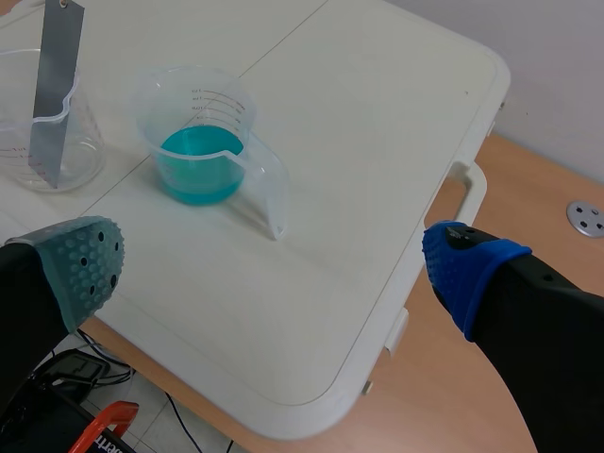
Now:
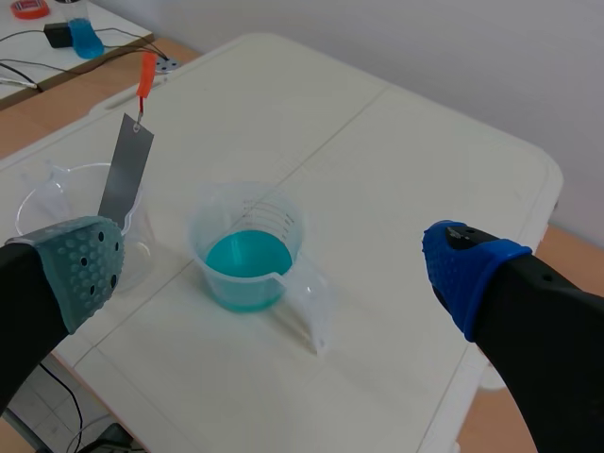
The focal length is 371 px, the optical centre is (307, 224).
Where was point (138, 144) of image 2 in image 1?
[67, 22]
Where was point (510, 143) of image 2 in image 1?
[461, 47]
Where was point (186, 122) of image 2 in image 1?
[126, 23]
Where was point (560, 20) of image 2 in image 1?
out of view
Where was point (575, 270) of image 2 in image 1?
[518, 179]
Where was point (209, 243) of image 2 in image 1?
[160, 137]
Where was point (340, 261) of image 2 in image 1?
[295, 157]
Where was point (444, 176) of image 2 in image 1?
[396, 77]
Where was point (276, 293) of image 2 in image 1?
[231, 181]
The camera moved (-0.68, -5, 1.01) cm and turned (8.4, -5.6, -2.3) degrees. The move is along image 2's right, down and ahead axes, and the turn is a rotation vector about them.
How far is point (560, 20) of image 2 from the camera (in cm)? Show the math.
Same point in image 1: out of view, so can't triangulate
Depth ≈ 50.7 cm
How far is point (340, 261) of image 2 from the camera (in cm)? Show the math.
Same point in image 1: (295, 157)
Lens distortion: small
Without the rotation = (295, 157) rotated by (-8.4, 5.6, 2.3) degrees = (333, 212)
Shift in y = 212 - 261 = -49 px
Pixels from centre = 212 - 224 = -12 px
Depth = (focal length × move down - pixels from centre × move ahead) / shift = (371 × (-5) - (-12) × 1.01) / (-49) = (-1855 - (-12.12)) / (-49) = -1842.88 / (-49) = 37.6 cm
